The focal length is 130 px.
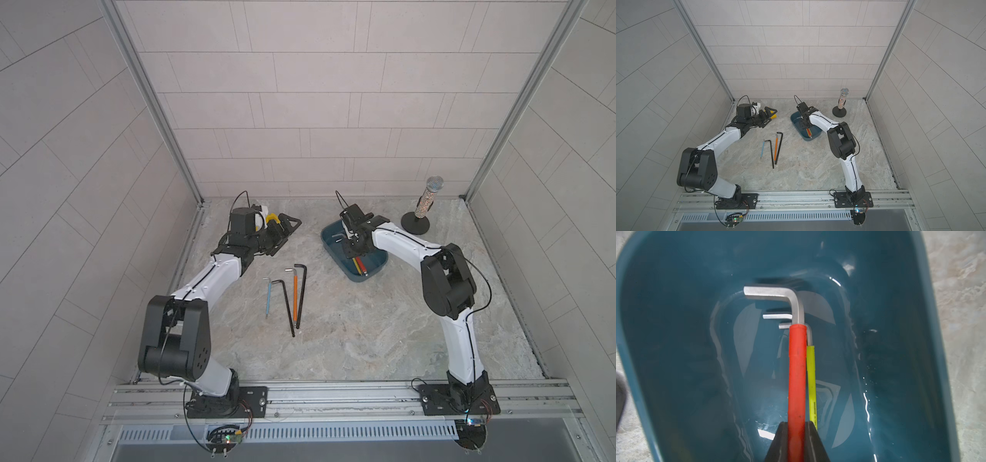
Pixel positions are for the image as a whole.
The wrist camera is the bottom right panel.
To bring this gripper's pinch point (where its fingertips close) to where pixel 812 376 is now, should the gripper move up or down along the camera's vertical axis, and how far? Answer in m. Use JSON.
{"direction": "up", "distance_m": 0.028}

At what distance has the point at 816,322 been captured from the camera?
132mm

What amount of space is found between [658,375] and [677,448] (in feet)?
0.142

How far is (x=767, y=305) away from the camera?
5.07 inches

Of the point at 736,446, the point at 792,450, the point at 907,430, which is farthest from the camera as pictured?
the point at 736,446

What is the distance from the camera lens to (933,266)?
136 mm

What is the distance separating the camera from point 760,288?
94mm

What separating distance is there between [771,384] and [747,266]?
0.338 ft

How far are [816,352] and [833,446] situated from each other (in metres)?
0.096

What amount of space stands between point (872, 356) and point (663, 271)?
0.532 feet

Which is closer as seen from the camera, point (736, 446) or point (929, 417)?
point (929, 417)

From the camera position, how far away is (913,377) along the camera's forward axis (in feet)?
0.288

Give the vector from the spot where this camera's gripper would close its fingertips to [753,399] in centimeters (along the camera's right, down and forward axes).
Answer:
(-4.6, -0.4, 4.1)

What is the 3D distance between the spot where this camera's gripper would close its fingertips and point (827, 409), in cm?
5.5

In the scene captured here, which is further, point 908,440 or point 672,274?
point 908,440

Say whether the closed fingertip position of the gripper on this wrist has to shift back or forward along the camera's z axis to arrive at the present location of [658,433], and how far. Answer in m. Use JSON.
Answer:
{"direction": "back", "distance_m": 0.023}

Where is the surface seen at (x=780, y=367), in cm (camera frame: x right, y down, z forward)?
(-1.6, 1.6, 13.5)

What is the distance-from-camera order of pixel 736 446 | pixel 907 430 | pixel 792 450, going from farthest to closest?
1. pixel 736 446
2. pixel 907 430
3. pixel 792 450

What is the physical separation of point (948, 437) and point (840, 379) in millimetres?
77

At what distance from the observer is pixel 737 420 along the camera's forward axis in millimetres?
136

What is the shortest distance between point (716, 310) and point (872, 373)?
0.538 feet

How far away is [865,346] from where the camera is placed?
0.127 meters

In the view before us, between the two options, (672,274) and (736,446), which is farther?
(736,446)

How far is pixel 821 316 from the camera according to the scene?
13.1 centimetres

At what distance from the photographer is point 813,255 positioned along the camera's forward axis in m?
0.112

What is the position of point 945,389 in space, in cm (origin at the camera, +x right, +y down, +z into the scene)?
(8.5, 2.0, 7.4)

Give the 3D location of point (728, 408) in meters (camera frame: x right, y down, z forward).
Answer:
(-0.068, 0.053, 0.130)
